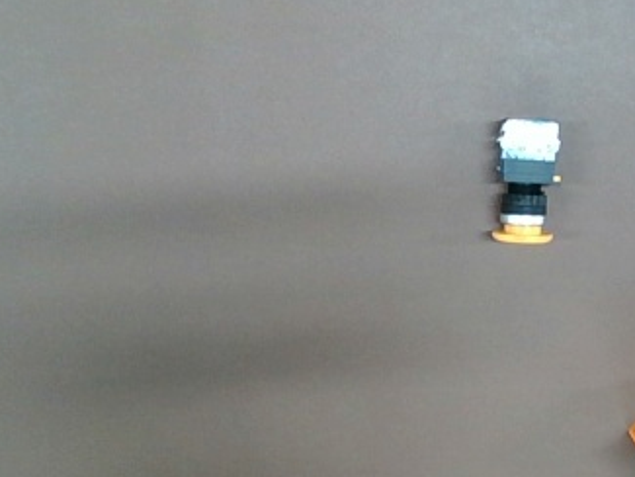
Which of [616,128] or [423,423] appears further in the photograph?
[423,423]

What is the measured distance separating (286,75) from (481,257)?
0.170 metres

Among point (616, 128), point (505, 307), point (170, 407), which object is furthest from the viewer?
point (170, 407)

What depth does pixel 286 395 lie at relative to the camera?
1.734 feet

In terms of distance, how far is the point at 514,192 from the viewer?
46.7cm

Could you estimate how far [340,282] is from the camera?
0.508 m

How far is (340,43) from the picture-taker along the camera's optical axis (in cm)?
47.8

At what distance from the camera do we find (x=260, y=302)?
51.8 cm

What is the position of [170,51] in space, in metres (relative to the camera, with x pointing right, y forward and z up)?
(-0.088, 0.493, 0.115)

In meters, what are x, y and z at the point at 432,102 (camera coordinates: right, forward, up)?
(0.073, 0.477, 0.086)

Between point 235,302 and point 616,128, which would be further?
point 235,302

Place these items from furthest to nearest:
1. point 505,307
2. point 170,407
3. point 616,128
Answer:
1. point 170,407
2. point 505,307
3. point 616,128

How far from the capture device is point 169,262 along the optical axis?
52.1 centimetres

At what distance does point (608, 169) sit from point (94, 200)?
333mm

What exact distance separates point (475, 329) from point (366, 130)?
151 mm

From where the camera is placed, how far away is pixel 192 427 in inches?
21.34

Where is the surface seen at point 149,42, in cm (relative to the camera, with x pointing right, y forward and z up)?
(-10.1, 49.4, 12.1)

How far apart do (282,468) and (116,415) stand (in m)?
0.120

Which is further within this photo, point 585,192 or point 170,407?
point 170,407

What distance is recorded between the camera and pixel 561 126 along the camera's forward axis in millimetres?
469

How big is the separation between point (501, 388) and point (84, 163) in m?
0.311

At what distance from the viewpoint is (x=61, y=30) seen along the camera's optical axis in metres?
0.500

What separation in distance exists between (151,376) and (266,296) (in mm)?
99
